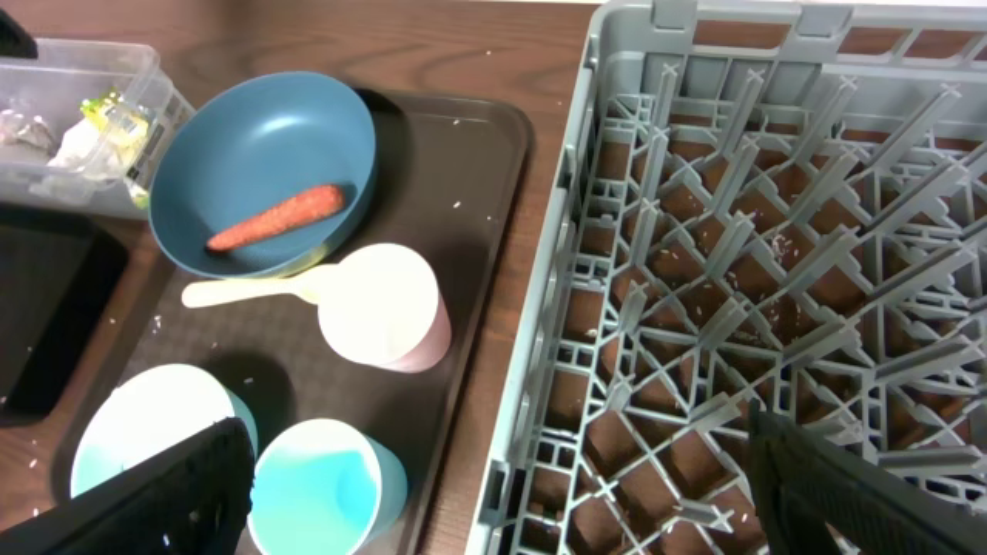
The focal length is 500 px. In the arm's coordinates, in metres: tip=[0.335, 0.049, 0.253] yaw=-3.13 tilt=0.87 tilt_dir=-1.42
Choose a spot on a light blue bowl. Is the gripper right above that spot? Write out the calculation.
Light blue bowl: at (330, 480)
Spot straight below the gripper: (555, 491)
Gap right in the image ≈ -0.150 m
Gap up in the image ≈ 0.006 m
Image right, in the arm's axes = (cos(yaw), sin(yaw)) = (cos(-3.13), sin(-3.13)) = (-1.000, -0.012)
Image up, in the arm's axes = (-sin(yaw), cos(yaw)) = (0.012, -1.000)
Move = gap right * image right + gap up * image up = -0.150 * (-1.000, -0.012) + 0.006 * (0.012, -1.000) = (0.150, -0.004) m
New position = tip + move = (0.335, 0.049) + (0.150, -0.004) = (0.485, 0.045) m
Length of the move = sqrt(0.150^2 + (-0.004)^2) = 0.150 m
Lined up (within 0.02 m)? 0.150 >= 0.02, so no
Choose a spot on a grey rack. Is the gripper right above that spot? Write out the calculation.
Grey rack: at (759, 270)
Spot straight below the gripper: (555, 491)
Gap right in the image ≈ 0.152 m
Gap up in the image ≈ 0.144 m
Image right, in the arm's axes = (cos(yaw), sin(yaw)) = (cos(-3.13), sin(-3.13)) = (-1.000, -0.012)
Image up, in the arm's axes = (-sin(yaw), cos(yaw)) = (0.012, -1.000)
Move = gap right * image right + gap up * image up = 0.152 * (-1.000, -0.012) + 0.144 * (0.012, -1.000) = (-0.150, -0.146) m
New position = tip + move = (0.335, 0.049) + (-0.150, -0.146) = (0.185, -0.097) m
Length of the move = sqrt((-0.150)^2 + (-0.146)^2) = 0.209 m
Lined up (within 0.02 m)? 0.209 >= 0.02, so no
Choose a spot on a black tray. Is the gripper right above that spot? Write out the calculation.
Black tray: at (454, 141)
Spot straight below the gripper: (555, 491)
Gap right in the image ≈ -0.077 m
Gap up in the image ≈ 0.288 m
Image right, in the arm's axes = (cos(yaw), sin(yaw)) = (cos(-3.13), sin(-3.13)) = (-1.000, -0.012)
Image up, in the arm's axes = (-sin(yaw), cos(yaw)) = (0.012, -1.000)
Move = gap right * image right + gap up * image up = -0.077 * (-1.000, -0.012) + 0.288 * (0.012, -1.000) = (0.080, -0.287) m
New position = tip + move = (0.335, 0.049) + (0.080, -0.287) = (0.415, -0.238) m
Length of the move = sqrt(0.080^2 + (-0.287)^2) = 0.298 m
Lined up (within 0.02 m)? 0.298 >= 0.02, so no
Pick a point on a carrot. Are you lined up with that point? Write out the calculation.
Carrot: at (316, 202)
Spot straight below the gripper: (555, 491)
Gap right in the image ≈ -0.181 m
Gap up in the image ≈ 0.214 m
Image right, in the arm's axes = (cos(yaw), sin(yaw)) = (cos(-3.13), sin(-3.13)) = (-1.000, -0.012)
Image up, in the arm's axes = (-sin(yaw), cos(yaw)) = (0.012, -1.000)
Move = gap right * image right + gap up * image up = -0.181 * (-1.000, -0.012) + 0.214 * (0.012, -1.000) = (0.184, -0.212) m
New position = tip + move = (0.335, 0.049) + (0.184, -0.212) = (0.519, -0.163) m
Length of the move = sqrt(0.184^2 + (-0.212)^2) = 0.281 m
Lined up (within 0.02 m)? 0.281 >= 0.02, so no
